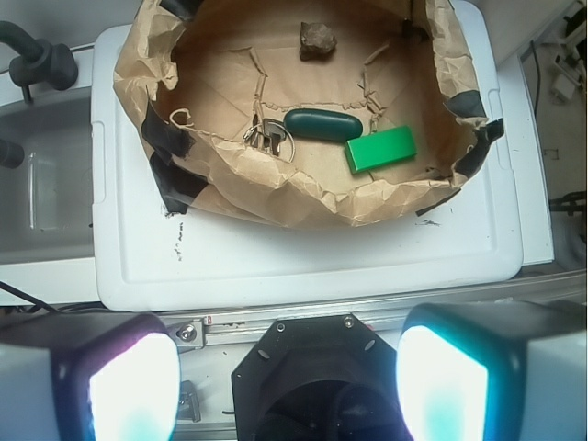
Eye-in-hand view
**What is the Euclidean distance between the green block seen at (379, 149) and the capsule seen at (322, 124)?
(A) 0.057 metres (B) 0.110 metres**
A

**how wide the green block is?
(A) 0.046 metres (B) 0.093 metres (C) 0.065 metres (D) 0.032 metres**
D

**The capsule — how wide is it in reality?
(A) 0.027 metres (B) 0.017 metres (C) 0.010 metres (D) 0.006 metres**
A

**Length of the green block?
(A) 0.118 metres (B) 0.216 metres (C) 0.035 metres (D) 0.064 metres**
D

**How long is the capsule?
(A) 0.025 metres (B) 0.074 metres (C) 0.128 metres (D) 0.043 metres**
B

